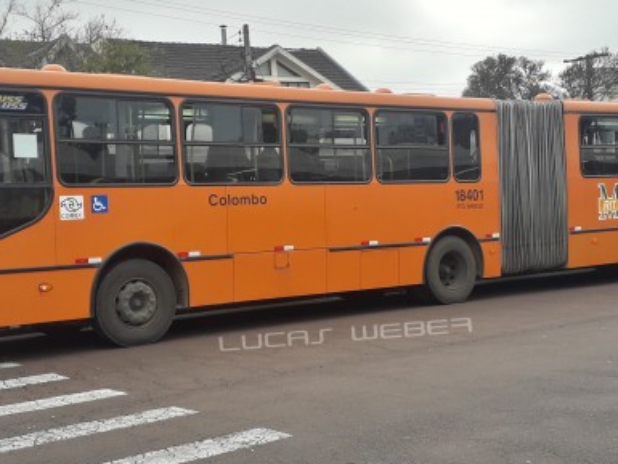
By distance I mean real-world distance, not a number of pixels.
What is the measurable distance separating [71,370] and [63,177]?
2153mm

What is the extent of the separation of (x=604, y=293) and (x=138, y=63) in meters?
19.9

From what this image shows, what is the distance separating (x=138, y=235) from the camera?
10146 mm

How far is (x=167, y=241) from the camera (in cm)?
1037

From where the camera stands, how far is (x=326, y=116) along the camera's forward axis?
11.9 m

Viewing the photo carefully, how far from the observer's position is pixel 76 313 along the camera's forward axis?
9725 millimetres

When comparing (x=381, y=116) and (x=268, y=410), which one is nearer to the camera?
(x=268, y=410)

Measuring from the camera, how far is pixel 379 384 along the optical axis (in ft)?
25.4

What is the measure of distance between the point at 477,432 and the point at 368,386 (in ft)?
5.88

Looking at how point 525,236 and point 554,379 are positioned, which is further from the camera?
point 525,236

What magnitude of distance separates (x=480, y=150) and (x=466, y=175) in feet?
1.71

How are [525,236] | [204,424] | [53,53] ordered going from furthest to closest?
1. [53,53]
2. [525,236]
3. [204,424]

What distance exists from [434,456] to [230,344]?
5.18 metres

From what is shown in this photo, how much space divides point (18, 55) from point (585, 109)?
957 inches

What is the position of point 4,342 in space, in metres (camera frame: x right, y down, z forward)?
(-4.01, 1.46, 11.41)

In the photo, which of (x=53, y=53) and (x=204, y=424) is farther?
(x=53, y=53)

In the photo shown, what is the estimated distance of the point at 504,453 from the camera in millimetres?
5515

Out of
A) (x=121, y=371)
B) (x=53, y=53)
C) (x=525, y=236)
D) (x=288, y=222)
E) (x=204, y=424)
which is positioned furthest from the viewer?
(x=53, y=53)

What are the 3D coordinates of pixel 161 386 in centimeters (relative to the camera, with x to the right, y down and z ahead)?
(-137, 143, 802)

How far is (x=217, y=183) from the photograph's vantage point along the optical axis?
426 inches

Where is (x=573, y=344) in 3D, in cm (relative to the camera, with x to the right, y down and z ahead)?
(289, 123, 945)

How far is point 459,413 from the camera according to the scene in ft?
21.6

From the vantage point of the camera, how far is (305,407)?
6987 mm
